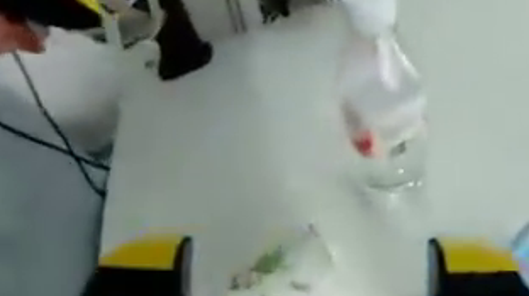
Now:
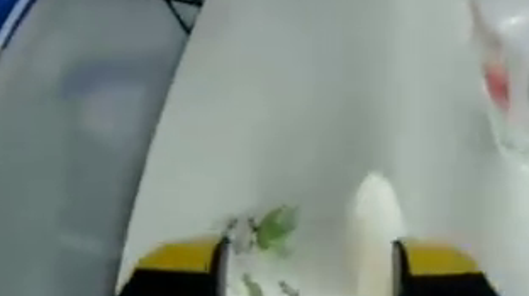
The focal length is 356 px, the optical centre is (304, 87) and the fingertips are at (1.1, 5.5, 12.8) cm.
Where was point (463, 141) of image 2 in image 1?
[340, 192]
